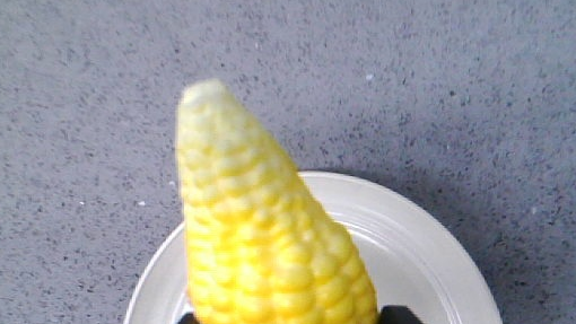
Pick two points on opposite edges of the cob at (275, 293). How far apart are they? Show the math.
True size ≈ 3.5 cm
Endpoints: (192, 303), (369, 282)
Size in the image = sqrt((369 - 192)^2 + (303 - 282)^2) = 178 px
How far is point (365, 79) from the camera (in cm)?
33.5
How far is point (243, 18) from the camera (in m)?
0.360
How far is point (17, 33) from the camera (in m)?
0.392
